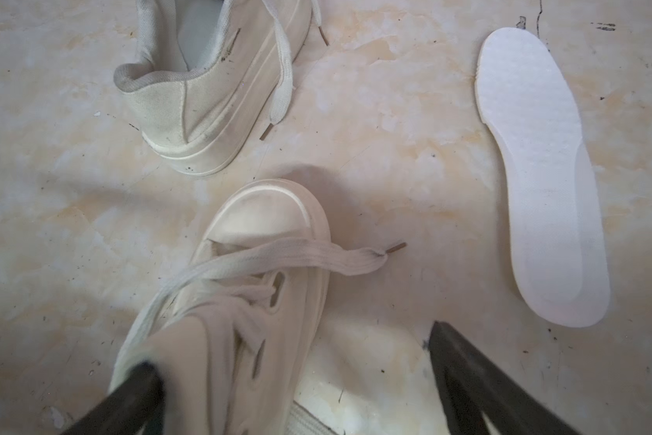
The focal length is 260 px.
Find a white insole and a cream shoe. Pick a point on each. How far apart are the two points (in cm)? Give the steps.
White insole: pixel (528, 111), depth ≈ 22.8 cm
Cream shoe: pixel (222, 22), depth ≈ 17.7 cm
Offset across the image ≈ 25.3 cm
Depth offset = 22.8 − 17.7 = 5.1 cm
Distance = √(offset across the image² + depth offset²) = √(25.3² + 5.1²) = 25.8 cm
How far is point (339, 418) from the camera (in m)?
0.177
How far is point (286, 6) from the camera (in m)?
0.242
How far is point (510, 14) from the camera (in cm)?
26.9
